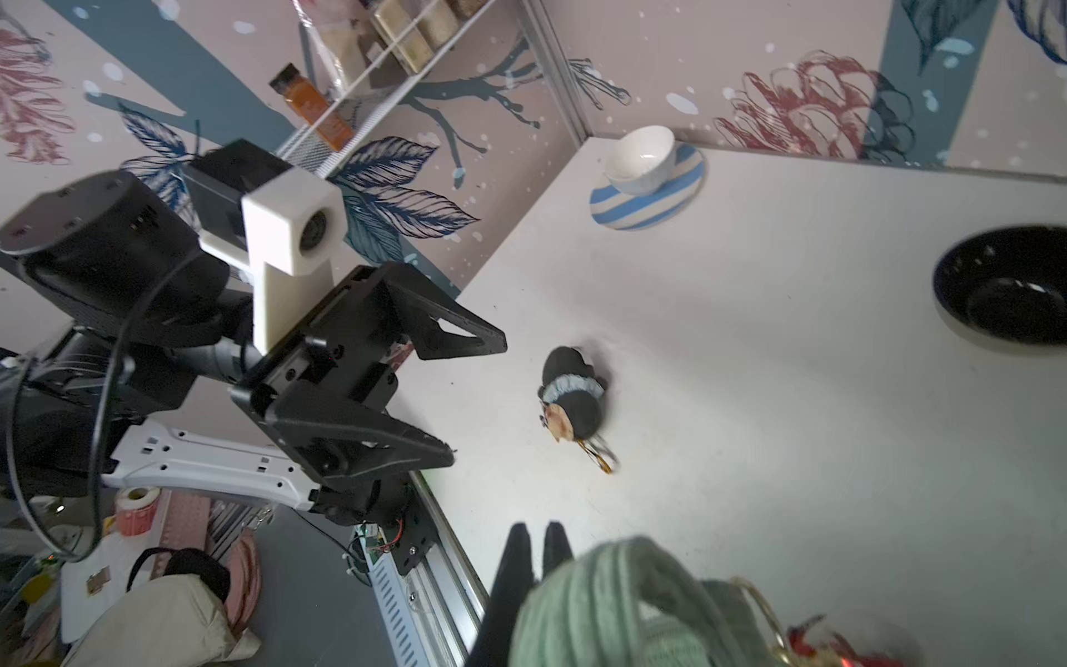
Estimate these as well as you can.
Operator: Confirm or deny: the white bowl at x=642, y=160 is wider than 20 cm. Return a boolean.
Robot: false
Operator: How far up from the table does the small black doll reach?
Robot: about 6.7 cm
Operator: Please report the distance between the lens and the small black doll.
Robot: about 47.1 cm
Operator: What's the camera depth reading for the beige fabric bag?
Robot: about 59.7 cm
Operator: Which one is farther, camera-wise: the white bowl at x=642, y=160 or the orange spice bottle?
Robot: the white bowl
